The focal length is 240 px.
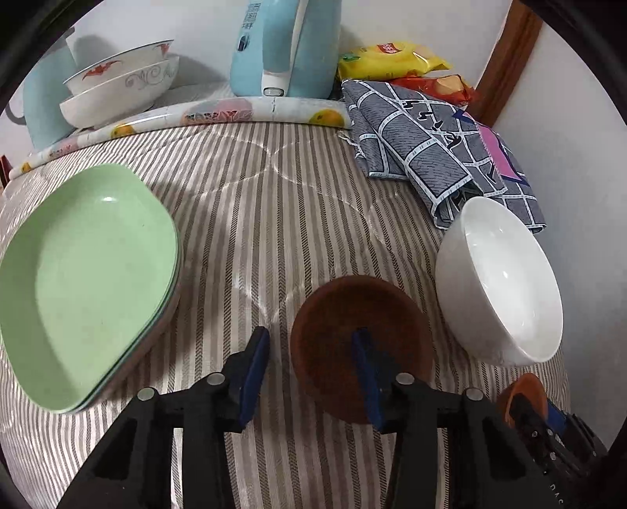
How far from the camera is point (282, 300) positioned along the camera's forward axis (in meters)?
0.14

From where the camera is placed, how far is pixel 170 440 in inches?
2.24

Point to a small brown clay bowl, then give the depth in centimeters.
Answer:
(337, 313), 11.9 centimeters

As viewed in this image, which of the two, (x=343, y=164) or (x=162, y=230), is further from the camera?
(x=343, y=164)

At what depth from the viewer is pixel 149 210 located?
11.3cm

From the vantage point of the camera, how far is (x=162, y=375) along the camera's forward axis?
104 millimetres

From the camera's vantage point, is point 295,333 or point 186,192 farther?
point 186,192

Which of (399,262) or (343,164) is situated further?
(343,164)

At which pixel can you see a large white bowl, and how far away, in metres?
[506, 281], 0.148 metres

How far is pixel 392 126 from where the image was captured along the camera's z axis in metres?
0.17

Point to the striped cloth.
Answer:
[274,219]

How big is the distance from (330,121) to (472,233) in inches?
7.48

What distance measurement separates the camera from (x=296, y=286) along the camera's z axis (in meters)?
0.14

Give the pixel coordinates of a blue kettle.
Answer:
(281, 46)

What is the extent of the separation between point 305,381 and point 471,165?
10.88 inches

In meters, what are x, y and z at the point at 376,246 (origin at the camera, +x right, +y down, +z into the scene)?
(0.049, -0.019, 0.170)

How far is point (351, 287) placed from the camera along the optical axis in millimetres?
119

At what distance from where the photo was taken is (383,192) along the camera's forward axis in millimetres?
202

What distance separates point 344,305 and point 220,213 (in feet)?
0.36

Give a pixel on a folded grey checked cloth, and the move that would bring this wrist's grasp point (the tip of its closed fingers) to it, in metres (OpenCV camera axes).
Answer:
[438,145], offset (0.102, -0.134, 0.019)

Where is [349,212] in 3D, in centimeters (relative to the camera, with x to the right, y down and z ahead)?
(3.1, -4.6, 18.1)

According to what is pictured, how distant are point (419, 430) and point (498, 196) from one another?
29.2 centimetres
